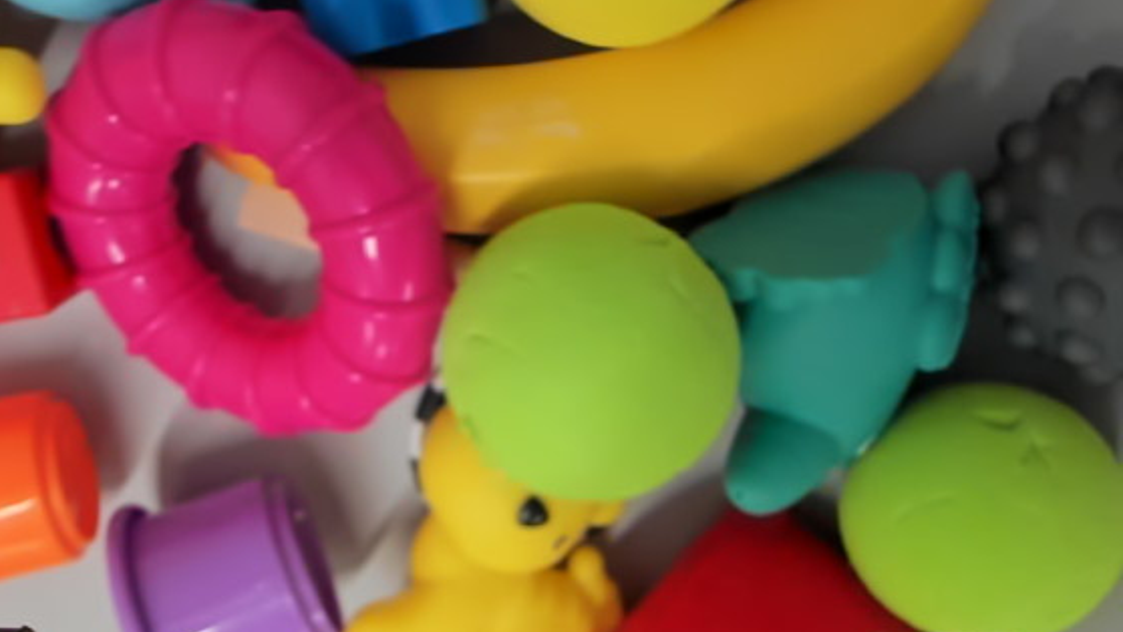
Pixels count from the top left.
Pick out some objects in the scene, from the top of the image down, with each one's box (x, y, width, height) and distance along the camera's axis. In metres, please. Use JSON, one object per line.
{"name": "gray spiky ball", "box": [984, 66, 139, 316], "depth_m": 0.202}
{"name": "teal rubber toy", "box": [690, 171, 290, 344], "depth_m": 0.196}
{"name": "lime green ball", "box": [443, 203, 298, 296], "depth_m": 0.182}

